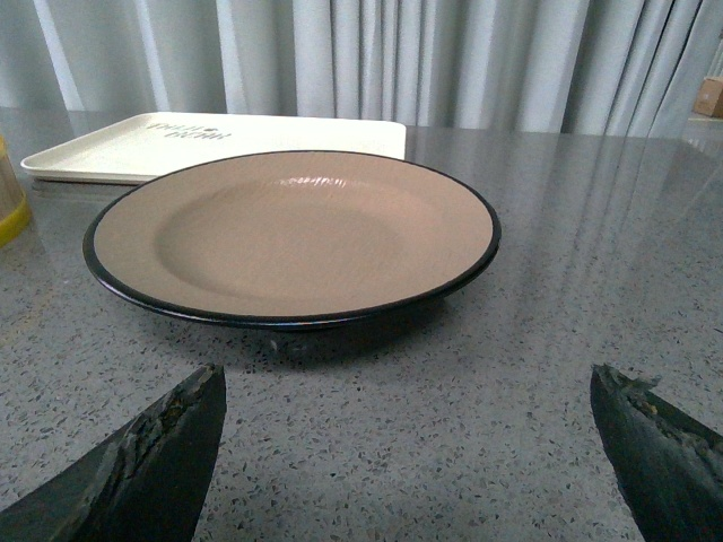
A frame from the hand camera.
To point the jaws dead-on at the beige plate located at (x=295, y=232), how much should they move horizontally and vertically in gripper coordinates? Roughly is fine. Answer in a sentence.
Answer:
Aligning the claw with the beige plate located at (x=295, y=232) in gripper coordinates takes 2in left and 2in down.
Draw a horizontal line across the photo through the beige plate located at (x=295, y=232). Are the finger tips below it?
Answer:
Yes.
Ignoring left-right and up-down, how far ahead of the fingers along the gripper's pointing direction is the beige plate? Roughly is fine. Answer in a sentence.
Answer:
The forward distance from the fingertips along the gripper's pointing direction to the beige plate is 8in.
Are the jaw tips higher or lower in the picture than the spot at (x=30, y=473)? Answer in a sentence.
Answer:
The jaw tips are higher in the picture.
